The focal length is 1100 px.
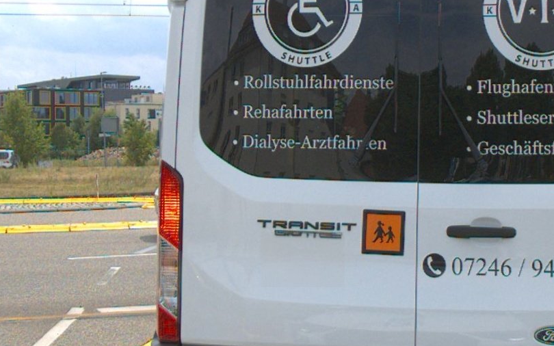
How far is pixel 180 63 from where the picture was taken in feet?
13.0

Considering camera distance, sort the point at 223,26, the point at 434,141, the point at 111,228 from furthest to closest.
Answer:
the point at 111,228 > the point at 223,26 > the point at 434,141

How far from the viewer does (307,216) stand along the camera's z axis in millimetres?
3892

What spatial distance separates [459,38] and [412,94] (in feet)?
0.84

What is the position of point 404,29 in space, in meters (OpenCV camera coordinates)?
(0.45, -0.48, 3.86)

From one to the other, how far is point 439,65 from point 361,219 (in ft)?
1.91

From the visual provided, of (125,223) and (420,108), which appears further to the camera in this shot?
(125,223)

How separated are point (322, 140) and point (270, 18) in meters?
0.47

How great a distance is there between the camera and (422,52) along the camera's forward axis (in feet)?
12.6

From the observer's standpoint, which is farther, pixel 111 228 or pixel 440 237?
pixel 111 228

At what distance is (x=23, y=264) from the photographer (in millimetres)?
13707

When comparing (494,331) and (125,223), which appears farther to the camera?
(125,223)

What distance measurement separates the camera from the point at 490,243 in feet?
12.3

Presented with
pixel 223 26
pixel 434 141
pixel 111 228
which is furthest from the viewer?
pixel 111 228

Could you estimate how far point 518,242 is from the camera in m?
3.79

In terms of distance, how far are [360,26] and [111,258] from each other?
10.7 m

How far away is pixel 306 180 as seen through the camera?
389cm

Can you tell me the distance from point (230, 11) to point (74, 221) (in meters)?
16.6

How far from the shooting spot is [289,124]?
12.9 ft

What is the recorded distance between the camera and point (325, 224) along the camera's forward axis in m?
3.84

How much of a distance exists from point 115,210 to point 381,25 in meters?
19.5

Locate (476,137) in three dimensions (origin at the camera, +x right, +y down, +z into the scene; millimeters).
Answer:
(684, -115, 3768)

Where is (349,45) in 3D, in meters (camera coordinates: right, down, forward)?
(0.26, -0.43, 3.90)
